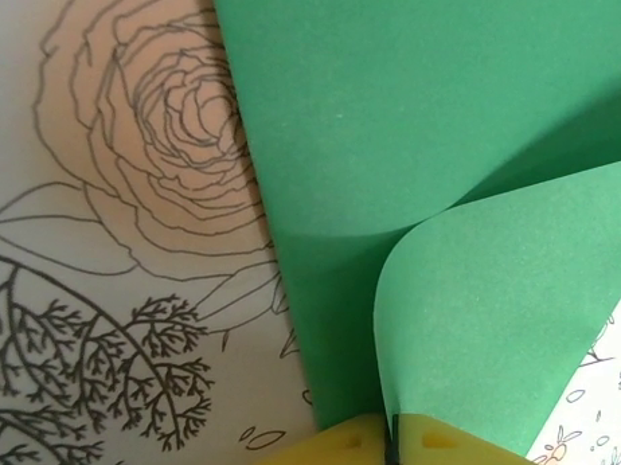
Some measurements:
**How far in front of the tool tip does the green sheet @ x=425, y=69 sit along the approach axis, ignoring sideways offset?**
1.1 cm.

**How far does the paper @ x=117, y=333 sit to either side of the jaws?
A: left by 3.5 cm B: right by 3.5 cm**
A

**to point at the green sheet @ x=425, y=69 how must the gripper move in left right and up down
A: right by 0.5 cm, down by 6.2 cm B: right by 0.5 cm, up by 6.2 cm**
B

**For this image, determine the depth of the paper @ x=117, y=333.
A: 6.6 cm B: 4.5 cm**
A

